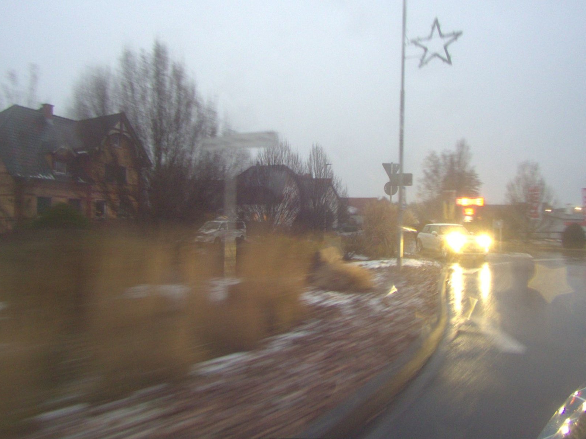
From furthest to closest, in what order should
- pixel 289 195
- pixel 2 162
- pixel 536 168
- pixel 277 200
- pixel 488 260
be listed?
pixel 536 168 > pixel 277 200 > pixel 289 195 > pixel 488 260 > pixel 2 162

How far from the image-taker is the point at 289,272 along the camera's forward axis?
29.7ft

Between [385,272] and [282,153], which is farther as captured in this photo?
[282,153]

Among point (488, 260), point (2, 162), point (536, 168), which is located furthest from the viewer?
point (536, 168)

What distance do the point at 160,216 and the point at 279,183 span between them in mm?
12156

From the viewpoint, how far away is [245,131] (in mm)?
6165

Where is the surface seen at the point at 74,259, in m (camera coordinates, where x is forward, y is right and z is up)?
(4.80, -2.89, -0.51)

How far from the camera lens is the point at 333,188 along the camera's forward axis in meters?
25.8

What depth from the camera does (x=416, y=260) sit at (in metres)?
12.0

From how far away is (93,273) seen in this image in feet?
12.5

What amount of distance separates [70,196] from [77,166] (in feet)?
3.92

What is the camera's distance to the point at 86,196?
10.2m

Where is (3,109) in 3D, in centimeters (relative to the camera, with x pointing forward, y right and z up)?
(1009, -808, 297)

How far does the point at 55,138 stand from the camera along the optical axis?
9.91m

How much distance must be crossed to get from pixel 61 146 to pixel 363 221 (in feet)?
34.8

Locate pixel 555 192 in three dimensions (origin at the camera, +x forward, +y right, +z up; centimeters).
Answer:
(2446, 1759, 176)

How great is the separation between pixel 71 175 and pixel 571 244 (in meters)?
27.4

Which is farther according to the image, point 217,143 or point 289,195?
point 289,195

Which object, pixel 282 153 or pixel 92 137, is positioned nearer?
pixel 92 137

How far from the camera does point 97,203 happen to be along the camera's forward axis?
10.3m

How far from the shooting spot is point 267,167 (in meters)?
21.5

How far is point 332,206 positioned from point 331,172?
2608 mm

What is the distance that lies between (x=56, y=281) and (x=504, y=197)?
98.2 ft
